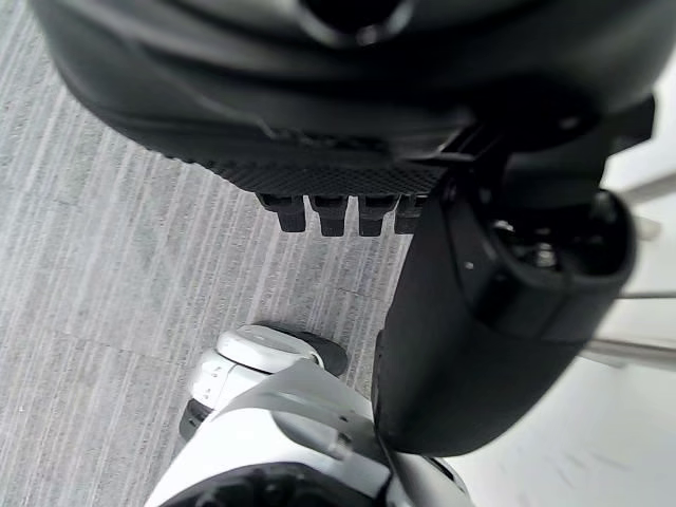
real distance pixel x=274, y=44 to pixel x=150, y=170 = 69.6 cm
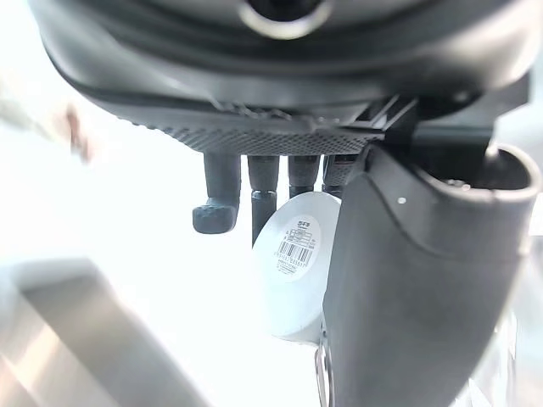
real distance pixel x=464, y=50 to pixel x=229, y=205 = 11.2 cm
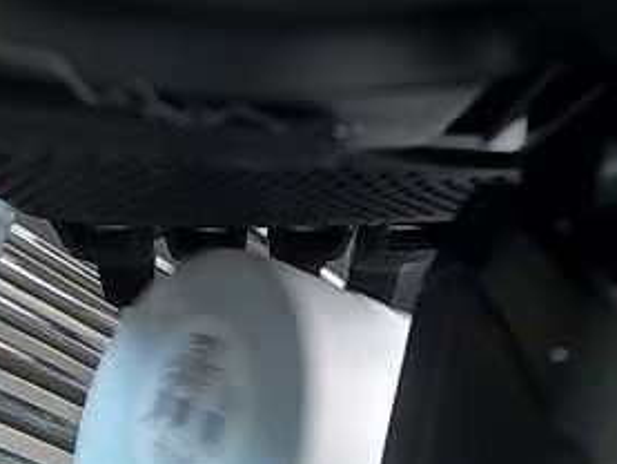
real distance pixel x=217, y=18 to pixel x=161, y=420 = 8.1 cm
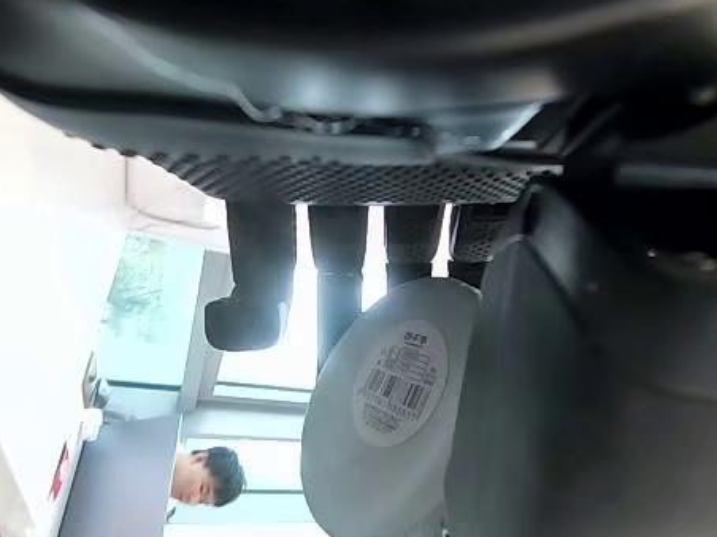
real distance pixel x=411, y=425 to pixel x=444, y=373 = 1.4 cm
